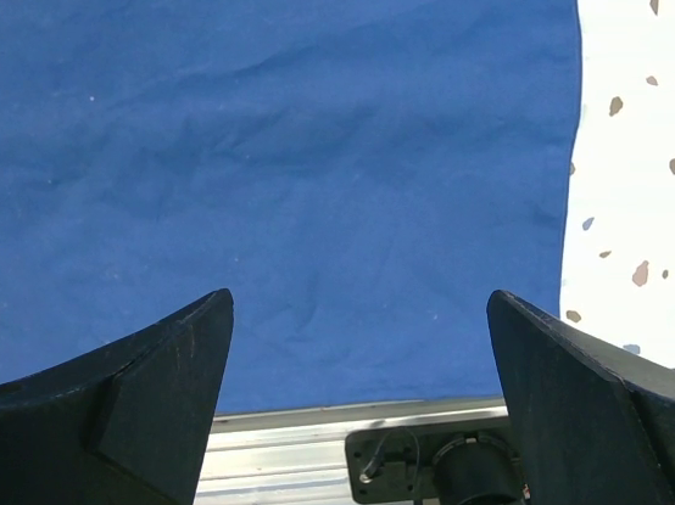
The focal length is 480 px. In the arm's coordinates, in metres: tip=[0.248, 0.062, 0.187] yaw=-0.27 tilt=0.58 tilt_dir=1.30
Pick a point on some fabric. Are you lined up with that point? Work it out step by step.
Fabric: at (325, 133)
Spot straight below the gripper: (362, 194)
Offset right in the picture ≈ -0.022 m
Offset up in the picture ≈ 0.039 m
Picture right, in the arm's axes = (cos(yaw), sin(yaw)) = (cos(-0.27), sin(-0.27)) = (0.964, -0.267)
Picture up, in the arm's axes = (-sin(yaw), cos(yaw)) = (0.267, 0.964)
Move = offset right × picture right + offset up × picture up = -0.022 × (0.964, -0.267) + 0.039 × (0.267, 0.964) = (-0.011, 0.043) m
New position = tip + move = (0.248, 0.062) + (-0.011, 0.043) = (0.237, 0.105) m
Length of the move = √((-0.011)² + 0.043²) = 0.044 m
Lined up (within 0.02 m)? 0.044 ≥ 0.02, so no
